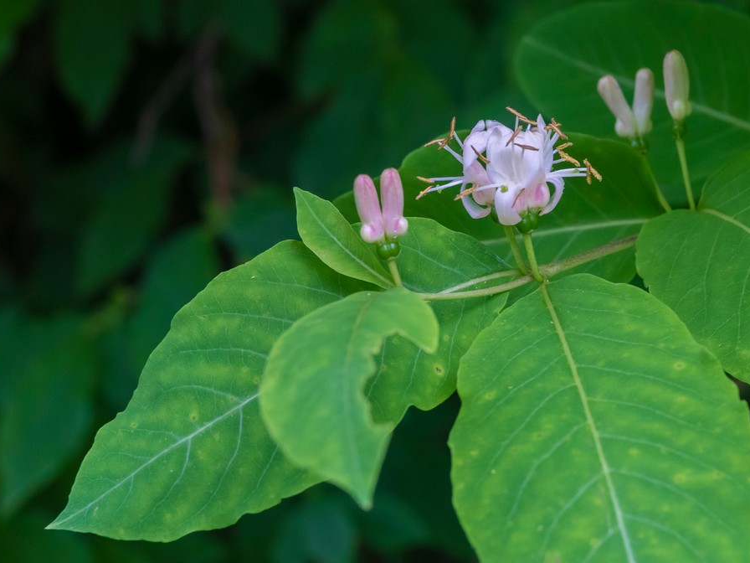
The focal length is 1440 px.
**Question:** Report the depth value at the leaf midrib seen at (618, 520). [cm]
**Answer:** Roughly 18.0 centimeters.

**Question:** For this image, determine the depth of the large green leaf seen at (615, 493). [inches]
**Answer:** Roughly 7.1 inches.

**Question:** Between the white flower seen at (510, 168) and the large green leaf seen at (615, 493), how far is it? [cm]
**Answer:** Roughly 5.2 centimeters.

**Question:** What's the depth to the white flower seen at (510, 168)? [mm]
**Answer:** Roughly 205 millimeters.

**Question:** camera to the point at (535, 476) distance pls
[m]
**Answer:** Roughly 0.184 meters.

